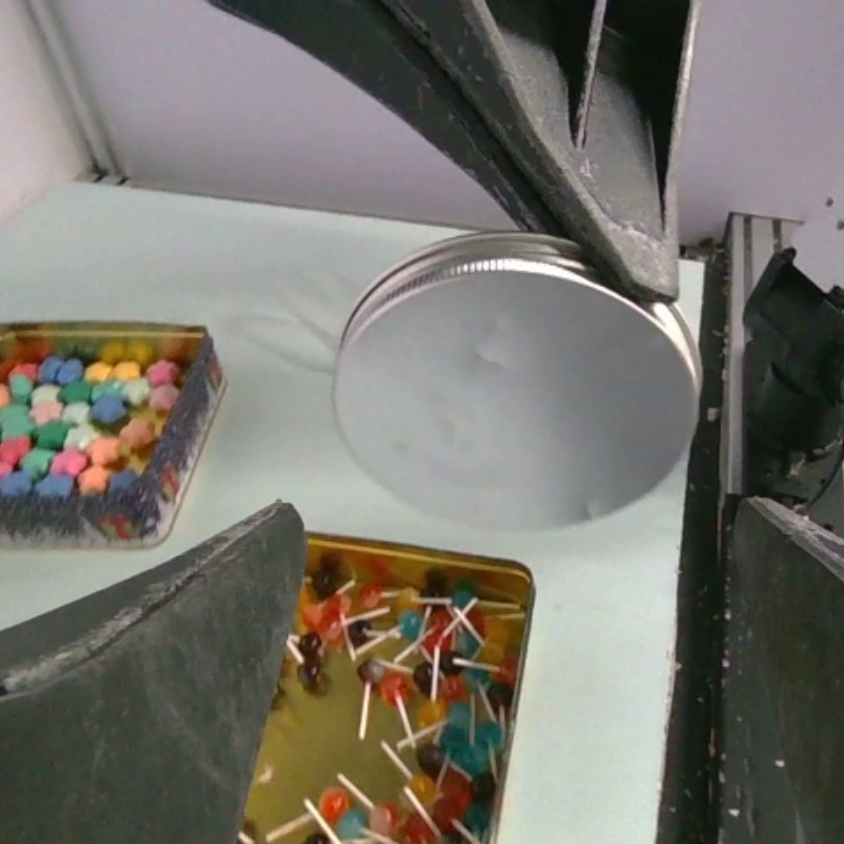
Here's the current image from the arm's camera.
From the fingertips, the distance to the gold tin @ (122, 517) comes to 0.418 m.
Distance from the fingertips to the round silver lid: 0.028 m.
